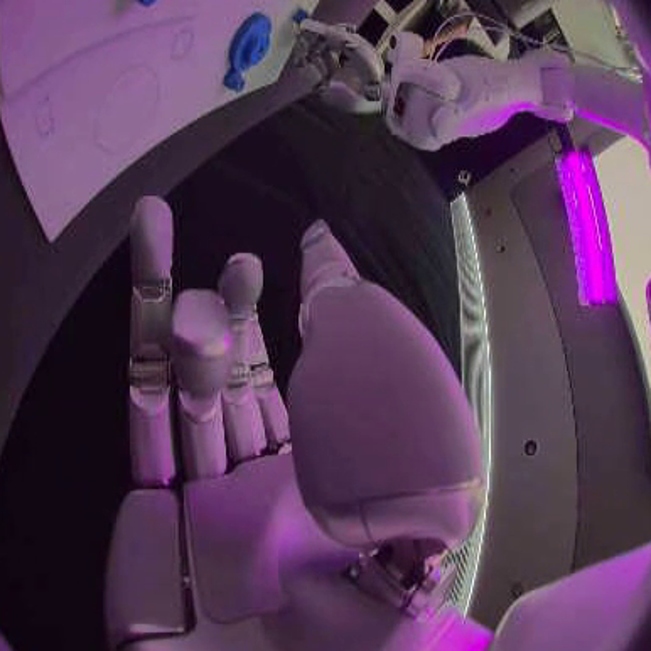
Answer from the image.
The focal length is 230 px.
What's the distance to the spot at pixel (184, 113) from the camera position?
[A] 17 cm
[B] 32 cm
A
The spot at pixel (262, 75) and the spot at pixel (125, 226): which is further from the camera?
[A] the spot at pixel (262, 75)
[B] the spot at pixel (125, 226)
A
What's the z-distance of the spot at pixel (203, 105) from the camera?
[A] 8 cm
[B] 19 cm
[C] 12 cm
B
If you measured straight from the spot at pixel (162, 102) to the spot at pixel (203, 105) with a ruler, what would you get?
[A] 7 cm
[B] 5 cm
A
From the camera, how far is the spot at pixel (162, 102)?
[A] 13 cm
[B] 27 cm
A
